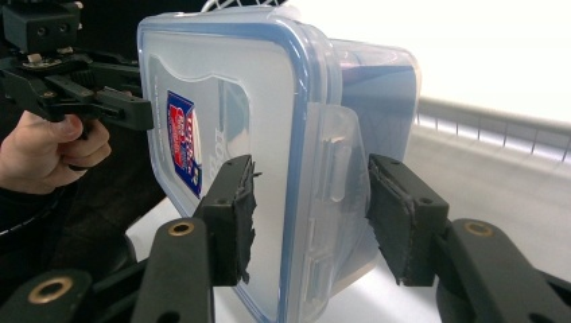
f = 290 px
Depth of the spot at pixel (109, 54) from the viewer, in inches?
~10.7 inches
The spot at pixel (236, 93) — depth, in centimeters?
~13.0 centimeters
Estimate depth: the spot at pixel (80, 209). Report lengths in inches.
~42.8 inches
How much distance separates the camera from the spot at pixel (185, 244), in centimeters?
~6.1 centimeters
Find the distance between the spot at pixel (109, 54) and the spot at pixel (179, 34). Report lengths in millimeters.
~141 millimeters
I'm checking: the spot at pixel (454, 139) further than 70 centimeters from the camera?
no
